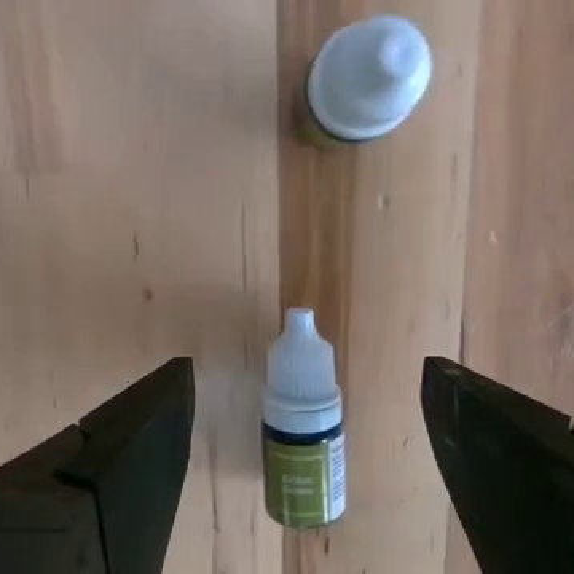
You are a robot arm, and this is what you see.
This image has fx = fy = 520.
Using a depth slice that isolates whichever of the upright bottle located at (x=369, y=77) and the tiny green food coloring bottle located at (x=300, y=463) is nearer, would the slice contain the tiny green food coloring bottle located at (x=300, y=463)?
no
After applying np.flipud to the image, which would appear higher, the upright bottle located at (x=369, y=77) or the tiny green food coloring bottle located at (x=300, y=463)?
the tiny green food coloring bottle
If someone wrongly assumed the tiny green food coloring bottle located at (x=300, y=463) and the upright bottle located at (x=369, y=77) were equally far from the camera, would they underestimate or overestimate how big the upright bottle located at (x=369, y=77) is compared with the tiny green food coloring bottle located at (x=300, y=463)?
overestimate
